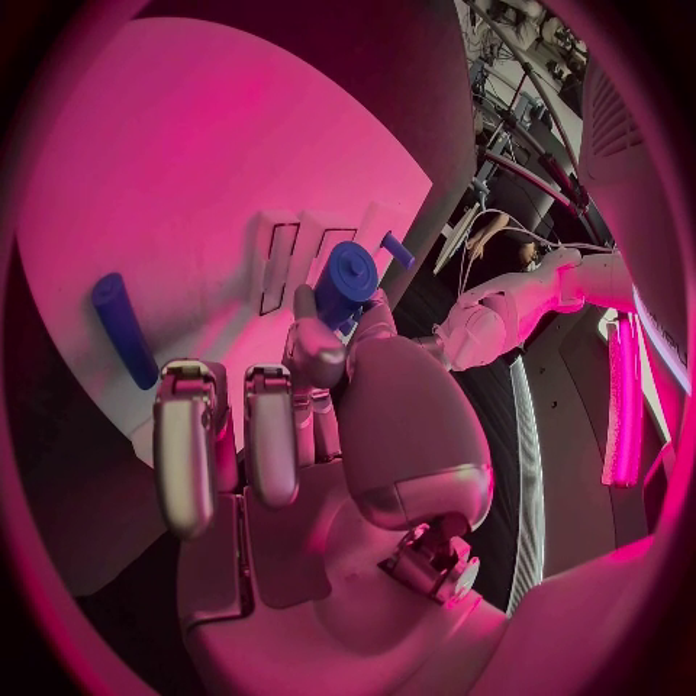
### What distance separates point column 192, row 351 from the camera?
Approximately 10.3 cm

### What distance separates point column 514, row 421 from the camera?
Approximately 172.6 cm

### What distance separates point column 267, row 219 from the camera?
Approximately 8.9 cm

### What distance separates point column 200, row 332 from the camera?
Approximately 10.1 cm

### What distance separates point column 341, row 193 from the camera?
Approximately 12.6 cm

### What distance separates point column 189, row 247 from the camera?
Approximately 6.8 cm

